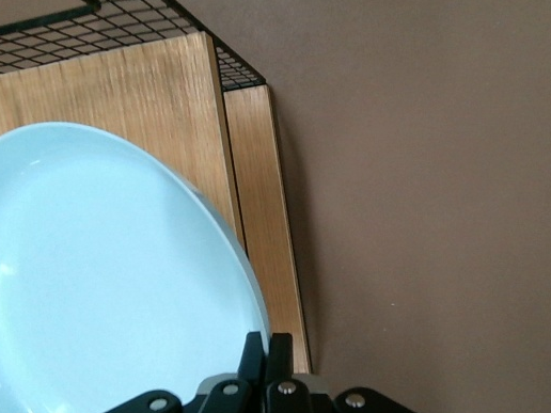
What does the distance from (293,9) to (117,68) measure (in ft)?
0.64

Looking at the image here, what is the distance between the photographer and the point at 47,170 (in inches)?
6.77

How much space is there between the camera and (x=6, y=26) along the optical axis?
191 mm

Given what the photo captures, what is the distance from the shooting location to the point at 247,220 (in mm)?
365

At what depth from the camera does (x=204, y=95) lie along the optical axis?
0.22m

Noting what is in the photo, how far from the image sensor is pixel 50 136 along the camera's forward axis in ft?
0.52

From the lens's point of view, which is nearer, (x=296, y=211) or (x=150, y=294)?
(x=150, y=294)

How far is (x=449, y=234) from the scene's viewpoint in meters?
0.35

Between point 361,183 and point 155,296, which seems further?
point 361,183

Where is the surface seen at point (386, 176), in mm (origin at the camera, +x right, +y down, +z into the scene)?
(97, -26, 359)

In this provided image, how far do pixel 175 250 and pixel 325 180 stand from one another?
8.83 inches

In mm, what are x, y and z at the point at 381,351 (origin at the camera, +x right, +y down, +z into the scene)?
(98, 134, 376)

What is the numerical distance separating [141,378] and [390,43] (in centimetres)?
31.2

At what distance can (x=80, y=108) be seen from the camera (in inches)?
9.08

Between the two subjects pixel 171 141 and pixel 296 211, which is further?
pixel 296 211

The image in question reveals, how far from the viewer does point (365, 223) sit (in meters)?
0.36

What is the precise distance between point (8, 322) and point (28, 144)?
91 millimetres
